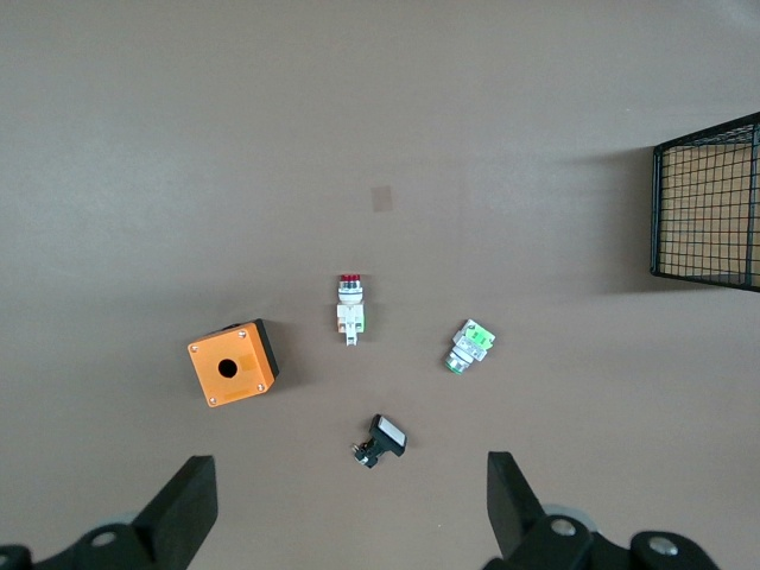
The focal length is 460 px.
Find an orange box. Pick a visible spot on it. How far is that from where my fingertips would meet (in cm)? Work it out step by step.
Where the fingertips would meet: at (354, 464), depth ≈ 16.4 cm
Orange box: at (233, 359), depth ≈ 51.4 cm
Forward = object depth - fingertip depth = 51.4 - 16.4 = 35.0 cm
Right of the fingertips ≈ -15.8 cm
Down from the fingertips ≈ 1.5 cm
Straight-line distance = √(forward² + right² + down²) = √(35.0² + (-15.8)² + 1.5²) = 38.4 cm
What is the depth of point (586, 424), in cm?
59.3
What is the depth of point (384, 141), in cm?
54.6
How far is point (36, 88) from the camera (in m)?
0.536
